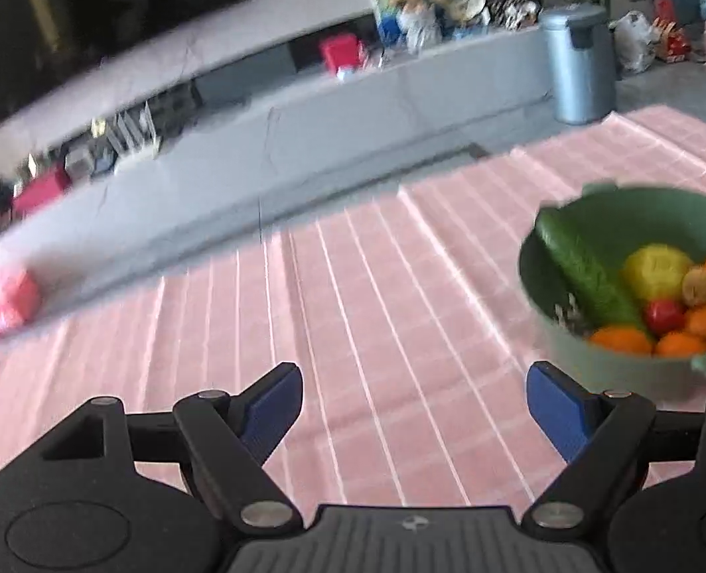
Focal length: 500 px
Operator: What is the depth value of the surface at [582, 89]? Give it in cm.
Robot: 145.0 centimetres
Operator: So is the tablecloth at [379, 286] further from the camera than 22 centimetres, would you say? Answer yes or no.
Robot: yes
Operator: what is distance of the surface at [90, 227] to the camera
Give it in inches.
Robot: 65.7 inches
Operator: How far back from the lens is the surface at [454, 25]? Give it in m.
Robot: 1.711 metres
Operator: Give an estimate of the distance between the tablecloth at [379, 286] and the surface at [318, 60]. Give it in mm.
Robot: 1597 millimetres
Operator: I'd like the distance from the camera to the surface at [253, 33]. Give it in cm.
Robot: 166.4 centimetres
